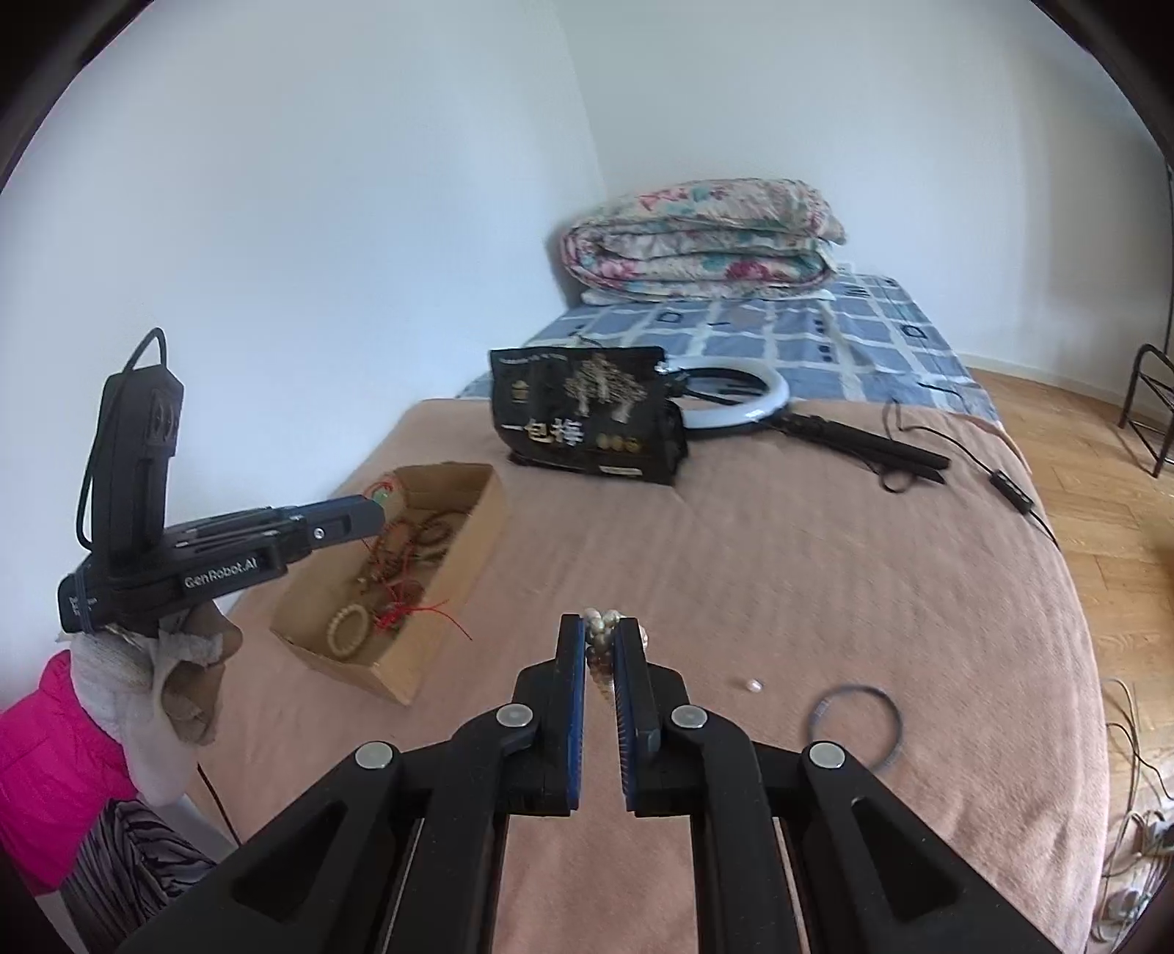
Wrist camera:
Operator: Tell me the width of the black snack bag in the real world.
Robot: Something like 0.144 m.
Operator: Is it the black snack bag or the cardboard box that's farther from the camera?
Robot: My answer is the black snack bag.
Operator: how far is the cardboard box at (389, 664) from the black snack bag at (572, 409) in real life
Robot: That's roughly 0.335 m.
